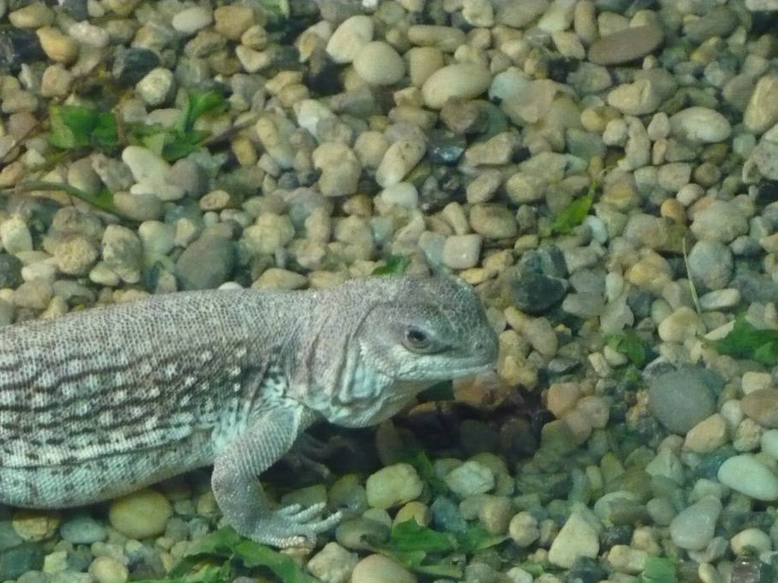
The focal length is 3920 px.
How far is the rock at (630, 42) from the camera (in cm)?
103.9
